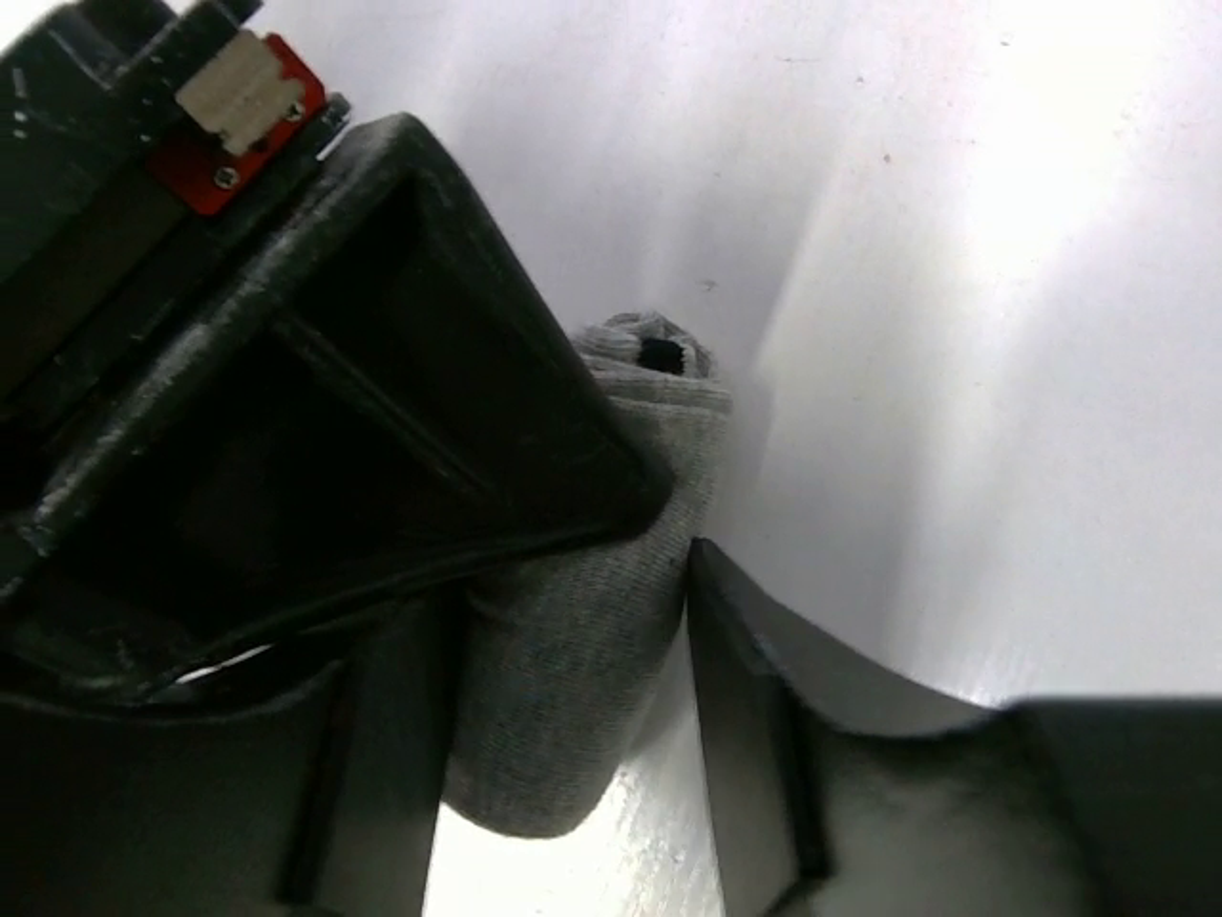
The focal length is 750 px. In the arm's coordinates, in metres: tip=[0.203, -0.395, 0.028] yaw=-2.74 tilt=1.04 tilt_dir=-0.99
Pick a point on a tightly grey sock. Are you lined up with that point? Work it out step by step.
Tightly grey sock: at (569, 639)
Where the gripper would land if lowered straight down: (578, 552)
Error right in the image ≈ 0.007 m
Error up in the image ≈ -0.015 m
Image right, in the arm's axes = (cos(yaw), sin(yaw)) = (cos(-2.74), sin(-2.74)) = (-0.920, -0.391)
Image up, in the arm's axes = (-sin(yaw), cos(yaw)) = (0.391, -0.920)
Move = error right * image right + error up * image up = 0.007 * (-0.920, -0.391) + (-0.015) * (0.391, -0.920) = (-0.012, 0.011) m
Target = tip + move = (0.203, -0.395) + (-0.012, 0.011) = (0.191, -0.384) m
Distance to move = sqrt((-0.012)^2 + 0.011^2) = 0.016 m
Lined up (within 0.02 m)? 0.016 < 0.02, so yes
